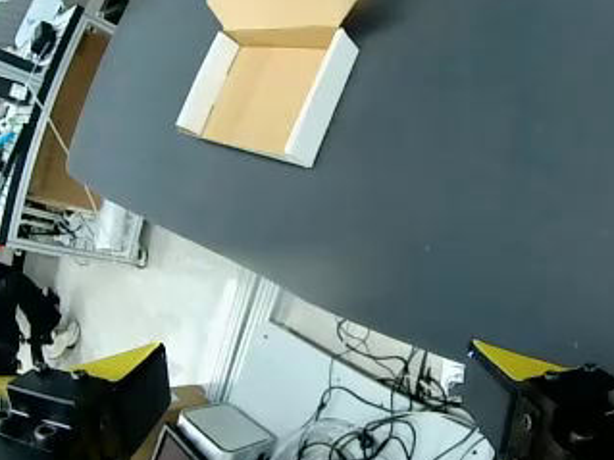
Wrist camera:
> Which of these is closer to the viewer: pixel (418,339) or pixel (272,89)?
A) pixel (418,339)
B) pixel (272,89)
A)
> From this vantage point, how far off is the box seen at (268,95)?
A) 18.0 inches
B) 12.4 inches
A)
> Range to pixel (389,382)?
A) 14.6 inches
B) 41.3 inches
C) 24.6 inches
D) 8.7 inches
B)
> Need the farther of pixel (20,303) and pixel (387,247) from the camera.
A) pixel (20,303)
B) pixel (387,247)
A)
